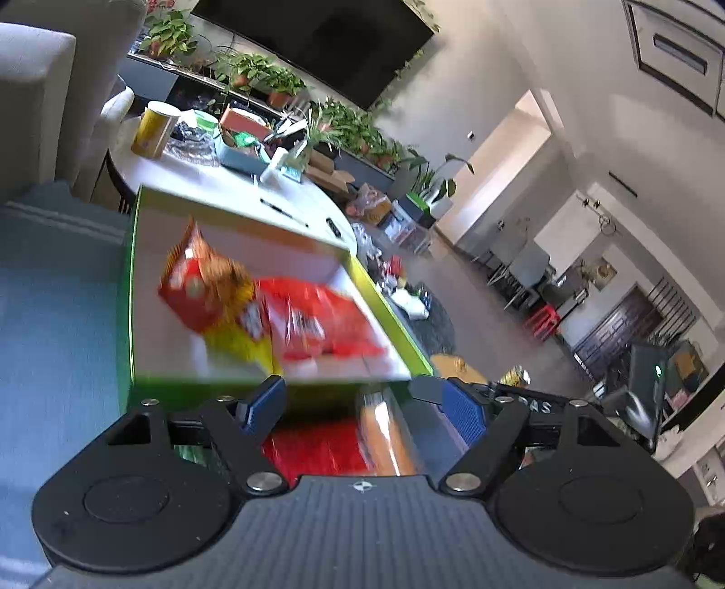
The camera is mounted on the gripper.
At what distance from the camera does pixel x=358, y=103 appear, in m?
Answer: 2.258 metres
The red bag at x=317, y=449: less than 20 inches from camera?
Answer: yep
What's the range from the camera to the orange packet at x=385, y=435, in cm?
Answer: 22.3 centimetres
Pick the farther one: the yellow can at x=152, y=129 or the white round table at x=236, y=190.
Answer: the white round table
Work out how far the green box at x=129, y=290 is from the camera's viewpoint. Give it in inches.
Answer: 6.5 inches
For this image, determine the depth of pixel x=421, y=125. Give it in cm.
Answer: 266.7 centimetres
